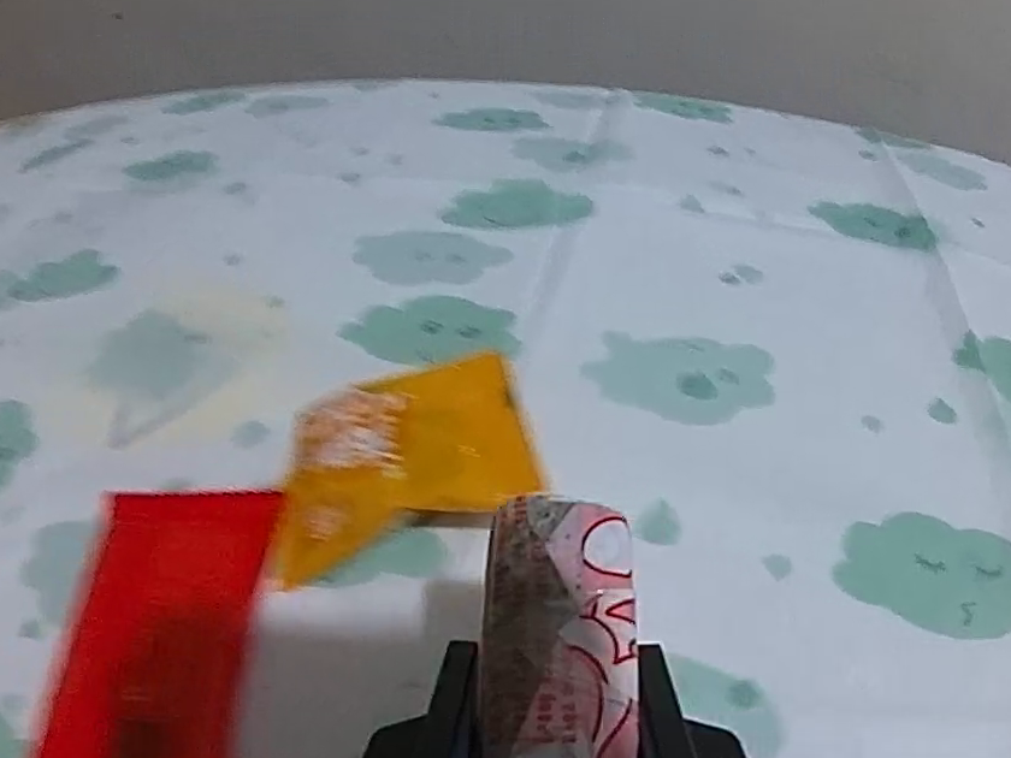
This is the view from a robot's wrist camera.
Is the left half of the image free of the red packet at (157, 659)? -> No
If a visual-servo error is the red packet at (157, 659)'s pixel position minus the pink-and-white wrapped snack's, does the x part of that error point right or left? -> Left
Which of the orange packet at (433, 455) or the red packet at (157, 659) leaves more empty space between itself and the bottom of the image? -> The orange packet
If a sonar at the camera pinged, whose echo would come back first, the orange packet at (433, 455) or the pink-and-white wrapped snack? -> The pink-and-white wrapped snack
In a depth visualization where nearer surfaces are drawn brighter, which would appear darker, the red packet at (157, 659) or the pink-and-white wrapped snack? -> The red packet
